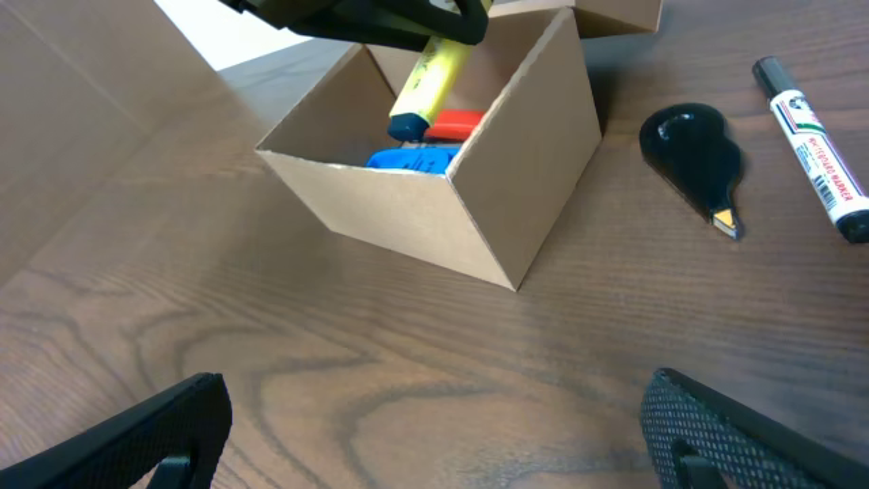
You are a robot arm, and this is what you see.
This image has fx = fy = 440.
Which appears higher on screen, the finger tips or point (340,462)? The finger tips
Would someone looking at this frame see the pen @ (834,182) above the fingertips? Yes
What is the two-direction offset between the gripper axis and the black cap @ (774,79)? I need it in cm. Right by 20.3 centimeters and up by 5.2 centimeters
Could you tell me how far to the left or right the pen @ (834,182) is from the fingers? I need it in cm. Right by 18.9 centimeters
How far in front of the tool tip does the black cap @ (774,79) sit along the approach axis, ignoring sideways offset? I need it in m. 0.205 meters
